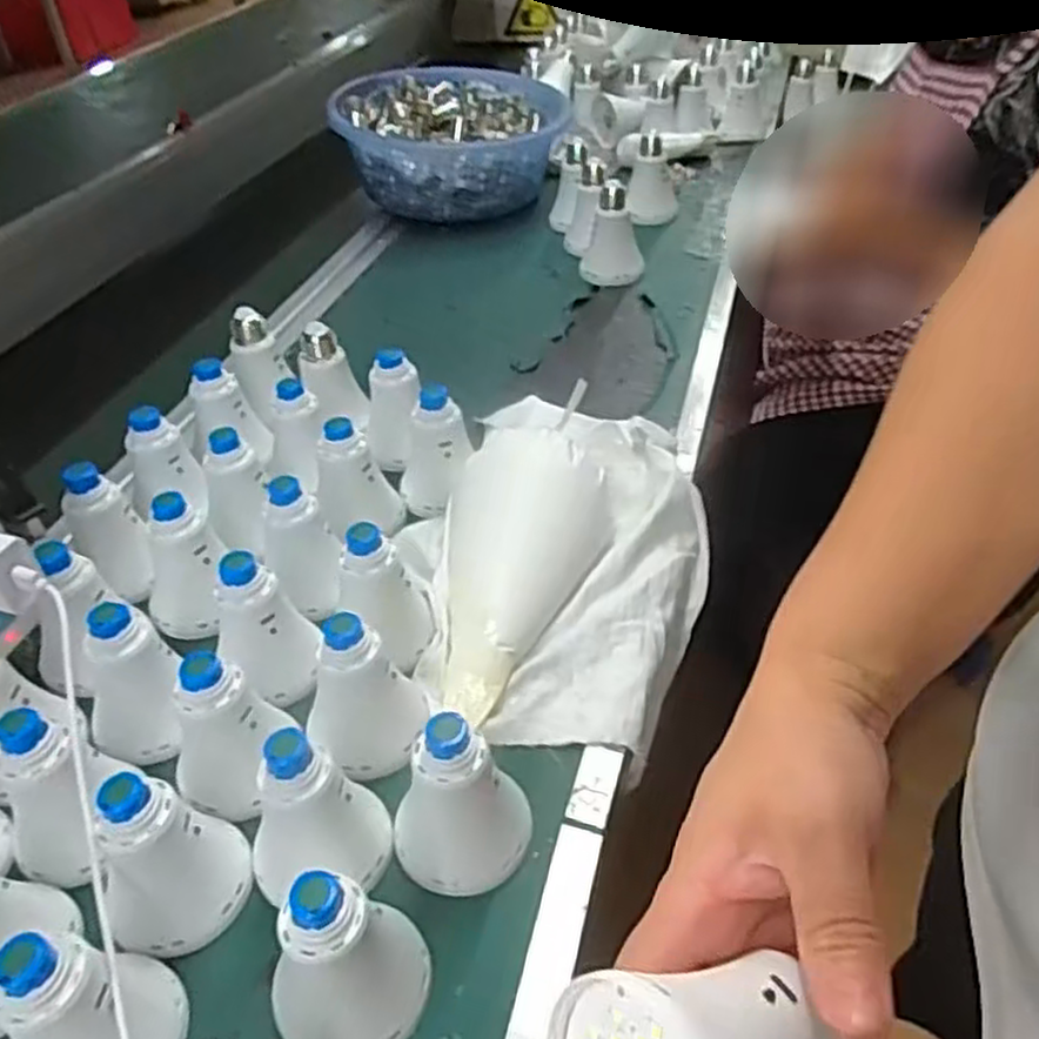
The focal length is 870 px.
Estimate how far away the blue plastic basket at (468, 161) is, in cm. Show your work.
Endpoints: (327, 122), (570, 122)
Actual size ≈ 29.6 cm
Size in the image = 570 − 327 = 243 px
Distance from the camera = focal length × actual size / size in the image = 870 × 29.6 / 243 = 106.0 cm
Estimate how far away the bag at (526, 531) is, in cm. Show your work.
Endpoints: (581, 379), (473, 727)
Actual size ≈ 22.6 cm
Size in the image = √((581 − 473)² + (727 − 379)²) = 364 px
Distance from the camera = focal length × actual size / size in the image = 870 × 22.6 / 364 = 54.0 cm
